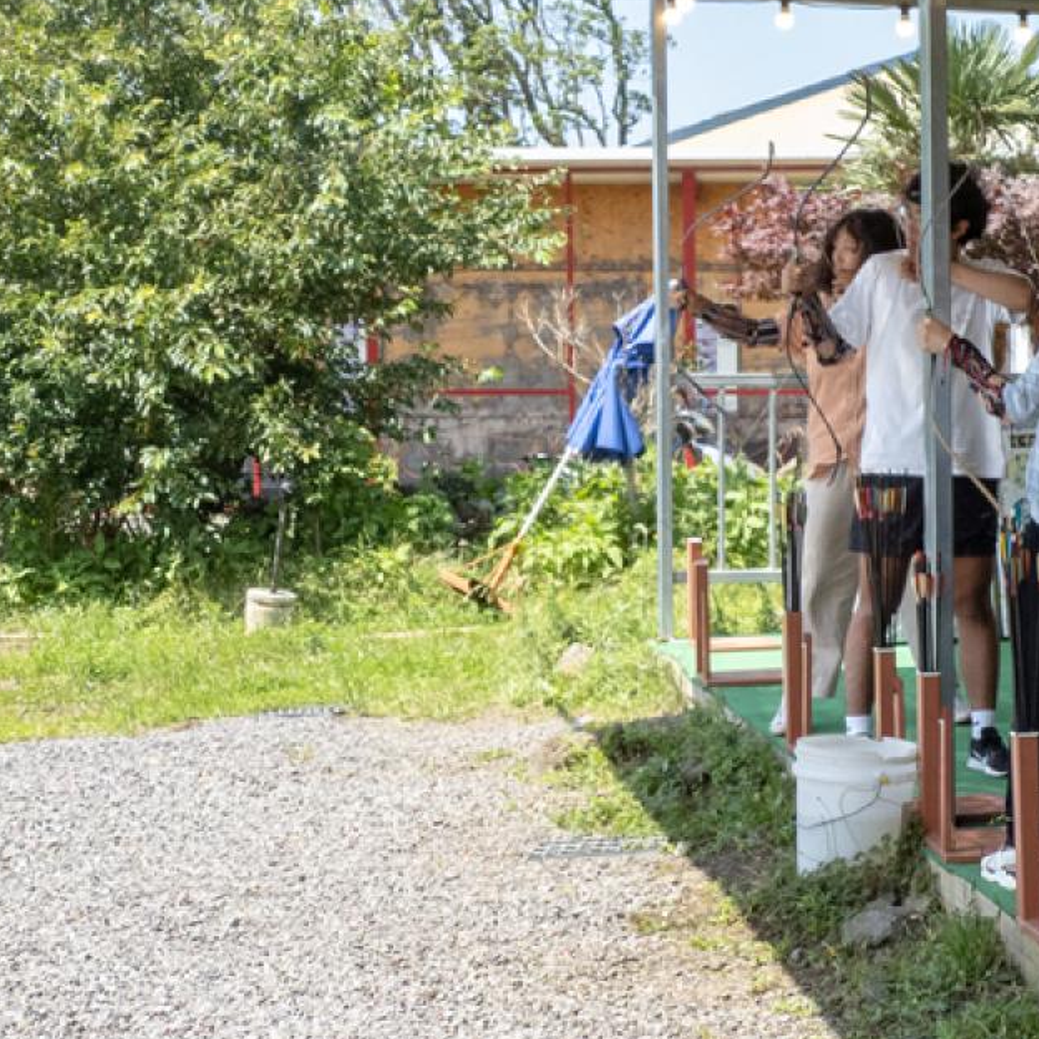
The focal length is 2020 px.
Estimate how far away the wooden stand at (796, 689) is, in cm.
575.8
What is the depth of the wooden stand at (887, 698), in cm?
511.3
